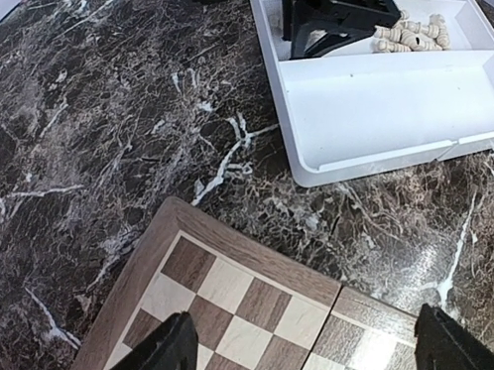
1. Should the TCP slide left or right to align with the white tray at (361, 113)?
Right
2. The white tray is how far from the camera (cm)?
About 31.3cm
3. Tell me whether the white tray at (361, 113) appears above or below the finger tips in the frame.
Above
